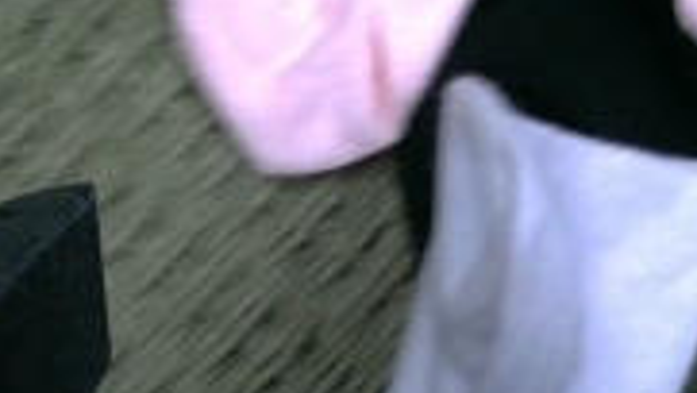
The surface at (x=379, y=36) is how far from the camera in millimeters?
171 mm.
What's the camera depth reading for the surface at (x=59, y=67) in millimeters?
178 mm.
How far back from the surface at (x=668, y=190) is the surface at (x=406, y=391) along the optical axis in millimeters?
21 mm.
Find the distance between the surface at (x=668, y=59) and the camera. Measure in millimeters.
166 mm.
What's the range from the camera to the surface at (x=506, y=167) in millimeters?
130 mm.
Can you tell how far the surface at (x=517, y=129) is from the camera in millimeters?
131 mm.
